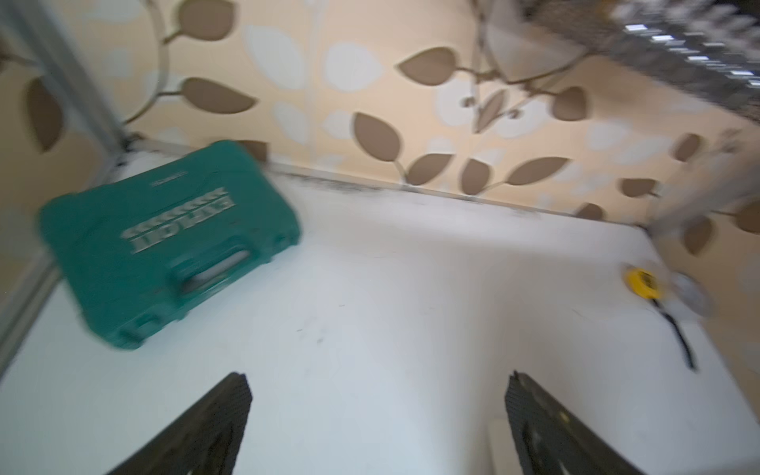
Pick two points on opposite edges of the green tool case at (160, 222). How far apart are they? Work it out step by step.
Real size ≈ 18.5 cm
Edge pixels: (131, 177), (209, 296)
Size in pixels = √((209 - 131)² + (296 - 177)²) = 142 px
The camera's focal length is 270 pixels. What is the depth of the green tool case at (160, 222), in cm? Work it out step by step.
Distance = focal length · real size / size in pixels = 270 · 18.5 / 142 = 35.2 cm
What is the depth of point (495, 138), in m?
0.483
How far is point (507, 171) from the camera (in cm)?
54.7
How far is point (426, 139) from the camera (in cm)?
48.3
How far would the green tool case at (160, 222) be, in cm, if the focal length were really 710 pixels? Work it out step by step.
Distance = focal length · real size / size in pixels = 710 · 18.5 / 142 = 92.5 cm
